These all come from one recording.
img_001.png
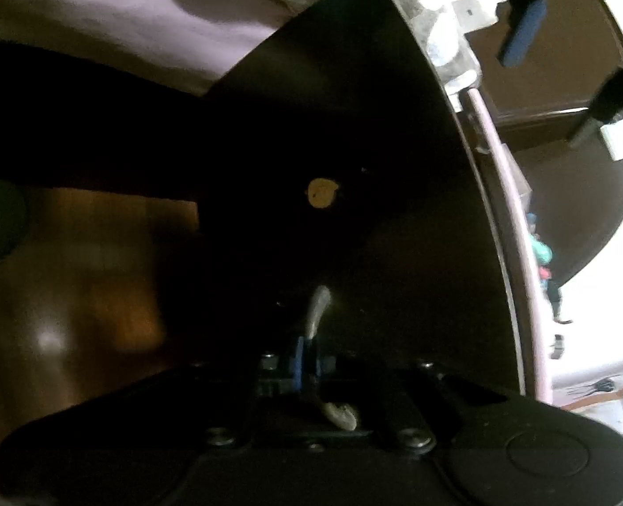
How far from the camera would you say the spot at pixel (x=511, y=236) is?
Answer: ~29.5 centimetres
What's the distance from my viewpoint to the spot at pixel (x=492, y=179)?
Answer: ~30.7 centimetres
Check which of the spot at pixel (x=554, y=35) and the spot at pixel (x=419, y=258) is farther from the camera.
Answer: The spot at pixel (x=554, y=35)
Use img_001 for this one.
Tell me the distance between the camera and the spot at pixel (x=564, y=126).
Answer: ~47.5 centimetres
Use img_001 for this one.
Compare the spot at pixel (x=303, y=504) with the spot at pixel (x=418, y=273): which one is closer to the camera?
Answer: The spot at pixel (x=303, y=504)
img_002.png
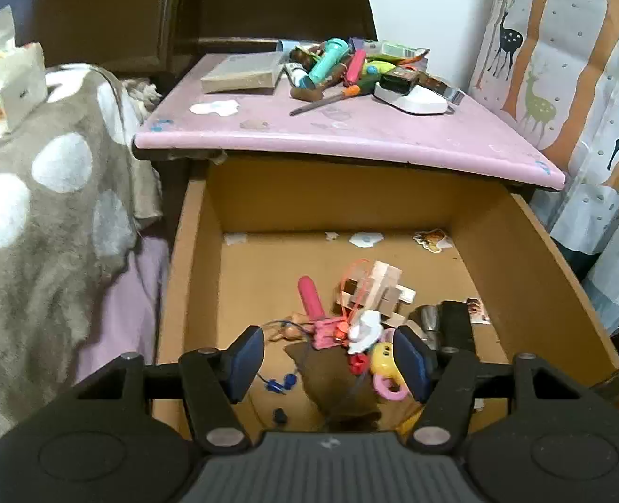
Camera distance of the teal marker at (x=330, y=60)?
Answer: ~43.4 centimetres
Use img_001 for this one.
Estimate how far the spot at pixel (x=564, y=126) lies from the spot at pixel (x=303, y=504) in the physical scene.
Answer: ~73.0 centimetres
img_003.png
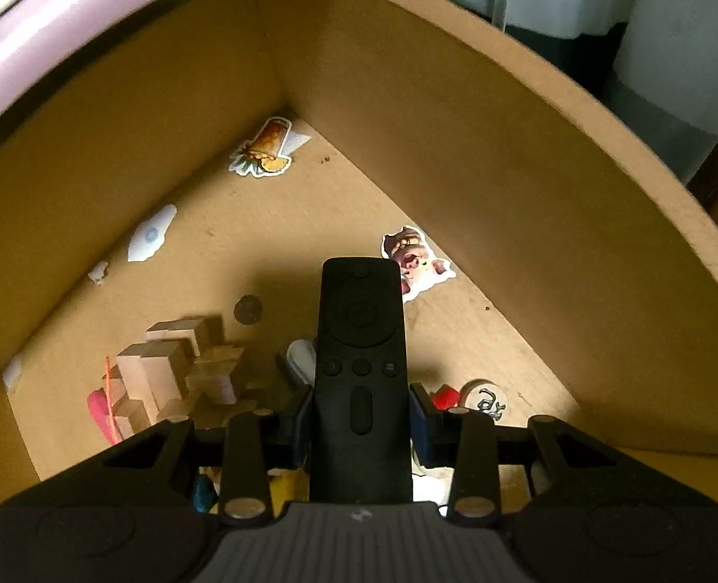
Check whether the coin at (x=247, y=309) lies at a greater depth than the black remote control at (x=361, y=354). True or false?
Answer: True
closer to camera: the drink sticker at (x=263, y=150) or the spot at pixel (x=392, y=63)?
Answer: The spot at pixel (x=392, y=63)
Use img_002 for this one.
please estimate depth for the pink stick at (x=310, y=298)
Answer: ~40.5 centimetres
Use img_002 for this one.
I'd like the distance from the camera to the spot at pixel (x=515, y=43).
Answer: ~38.8 centimetres
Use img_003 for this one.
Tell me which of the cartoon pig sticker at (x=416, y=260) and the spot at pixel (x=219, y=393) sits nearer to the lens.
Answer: The spot at pixel (x=219, y=393)
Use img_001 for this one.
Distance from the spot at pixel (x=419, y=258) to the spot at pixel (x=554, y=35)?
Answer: ~69.8 centimetres
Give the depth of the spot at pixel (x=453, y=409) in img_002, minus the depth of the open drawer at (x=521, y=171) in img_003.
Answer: -5.4 centimetres
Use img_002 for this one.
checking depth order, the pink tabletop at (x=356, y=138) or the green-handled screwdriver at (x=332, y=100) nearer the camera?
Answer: The pink tabletop
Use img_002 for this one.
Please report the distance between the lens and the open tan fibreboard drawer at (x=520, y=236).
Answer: ~34.9 centimetres
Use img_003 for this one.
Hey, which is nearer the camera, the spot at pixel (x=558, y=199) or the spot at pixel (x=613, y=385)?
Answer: The spot at pixel (x=558, y=199)
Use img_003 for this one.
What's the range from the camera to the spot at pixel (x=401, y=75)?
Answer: ~13.6 centimetres
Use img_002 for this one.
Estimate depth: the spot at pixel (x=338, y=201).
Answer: ~45.7 centimetres
